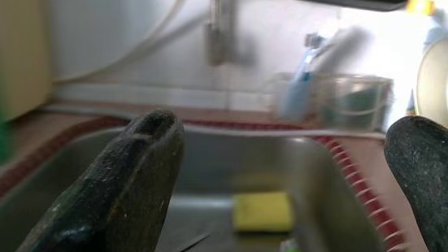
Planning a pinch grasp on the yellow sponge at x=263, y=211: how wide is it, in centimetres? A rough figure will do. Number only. 7
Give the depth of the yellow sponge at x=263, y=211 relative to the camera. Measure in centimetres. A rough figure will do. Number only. 54
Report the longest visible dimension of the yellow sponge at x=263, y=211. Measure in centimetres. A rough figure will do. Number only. 10
